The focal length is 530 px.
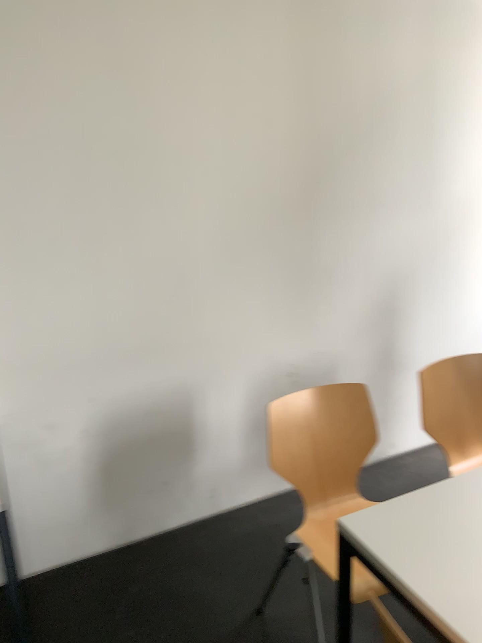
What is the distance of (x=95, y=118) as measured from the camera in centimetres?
192

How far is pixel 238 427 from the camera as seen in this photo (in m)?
2.52

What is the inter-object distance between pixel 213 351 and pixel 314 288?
570 millimetres

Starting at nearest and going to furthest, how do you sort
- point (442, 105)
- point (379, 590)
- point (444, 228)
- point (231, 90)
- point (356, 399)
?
1. point (379, 590)
2. point (356, 399)
3. point (231, 90)
4. point (442, 105)
5. point (444, 228)

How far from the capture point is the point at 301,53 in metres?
2.22

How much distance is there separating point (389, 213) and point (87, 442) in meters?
1.75

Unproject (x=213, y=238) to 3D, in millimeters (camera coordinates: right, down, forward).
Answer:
(-111, -318, 2240)

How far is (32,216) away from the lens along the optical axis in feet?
6.24

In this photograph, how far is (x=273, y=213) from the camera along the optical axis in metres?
2.34

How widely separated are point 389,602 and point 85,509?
125 centimetres

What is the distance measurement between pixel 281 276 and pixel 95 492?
1235 millimetres

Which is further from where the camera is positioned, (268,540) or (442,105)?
(442,105)

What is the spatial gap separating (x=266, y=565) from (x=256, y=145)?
5.75ft

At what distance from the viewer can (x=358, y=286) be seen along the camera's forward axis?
8.66 feet

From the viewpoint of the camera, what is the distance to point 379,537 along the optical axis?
128 cm

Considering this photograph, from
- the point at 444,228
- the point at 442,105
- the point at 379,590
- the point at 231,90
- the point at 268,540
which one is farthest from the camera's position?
the point at 444,228

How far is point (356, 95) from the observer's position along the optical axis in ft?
7.84

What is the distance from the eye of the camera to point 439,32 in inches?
99.1

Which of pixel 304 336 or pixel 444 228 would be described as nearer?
pixel 304 336

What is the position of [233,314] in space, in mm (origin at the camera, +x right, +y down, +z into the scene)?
(-29, -2, 2365)

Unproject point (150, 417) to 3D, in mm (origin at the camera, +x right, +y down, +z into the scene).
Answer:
(-383, 440, 2293)

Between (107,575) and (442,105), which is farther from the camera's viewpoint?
(442,105)

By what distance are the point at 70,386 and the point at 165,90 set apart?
1199 mm
